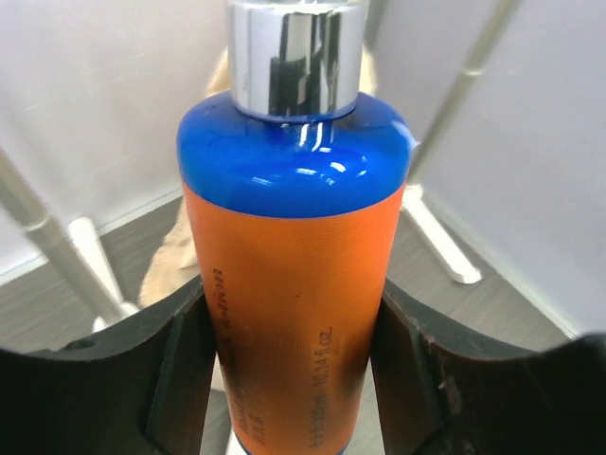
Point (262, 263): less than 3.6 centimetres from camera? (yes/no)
No.

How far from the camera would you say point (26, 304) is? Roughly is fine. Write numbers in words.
Fifty-one centimetres.

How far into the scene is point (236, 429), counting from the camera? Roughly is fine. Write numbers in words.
Fourteen centimetres.

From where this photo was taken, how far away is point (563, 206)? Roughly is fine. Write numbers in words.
Fifty-three centimetres.

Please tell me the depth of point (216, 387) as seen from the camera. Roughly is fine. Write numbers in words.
Forty-six centimetres.

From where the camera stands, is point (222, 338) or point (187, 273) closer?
Point (222, 338).

